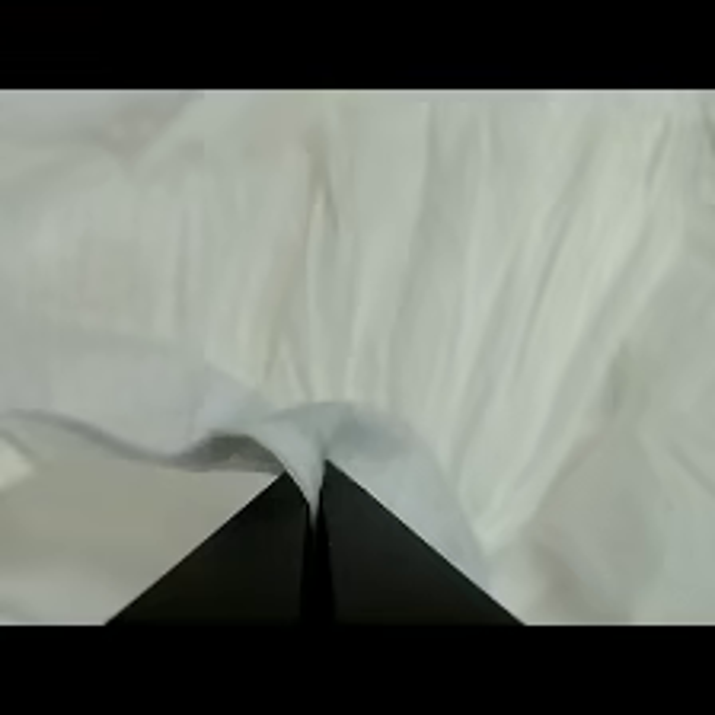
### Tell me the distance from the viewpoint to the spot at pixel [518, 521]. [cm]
I'd estimate 33.1 cm.

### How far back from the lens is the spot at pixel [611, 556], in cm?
Roughly 30.9 cm.

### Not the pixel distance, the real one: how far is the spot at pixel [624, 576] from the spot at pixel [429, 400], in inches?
Approximately 4.3 in.

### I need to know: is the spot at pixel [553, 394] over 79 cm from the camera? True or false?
false

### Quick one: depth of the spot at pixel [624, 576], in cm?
I'd say 30.4 cm.

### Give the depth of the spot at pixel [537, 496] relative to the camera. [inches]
It's roughly 13.1 in from the lens.

